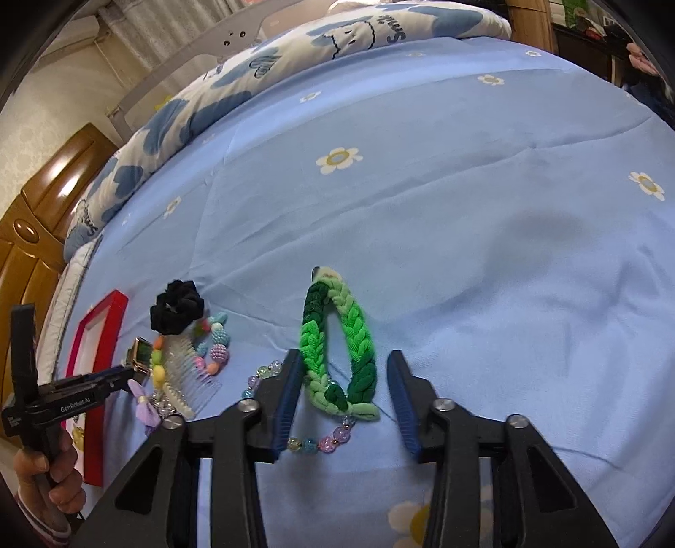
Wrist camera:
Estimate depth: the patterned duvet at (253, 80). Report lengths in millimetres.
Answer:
about 527 millimetres
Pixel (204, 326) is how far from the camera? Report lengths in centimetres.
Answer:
about 18.7 centimetres
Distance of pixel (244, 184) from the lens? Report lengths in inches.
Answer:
about 11.6 inches
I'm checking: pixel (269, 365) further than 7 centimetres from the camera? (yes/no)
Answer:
yes
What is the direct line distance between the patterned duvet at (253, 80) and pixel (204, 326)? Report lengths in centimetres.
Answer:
about 72.5 centimetres
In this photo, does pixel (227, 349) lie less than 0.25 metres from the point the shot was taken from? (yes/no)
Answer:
yes
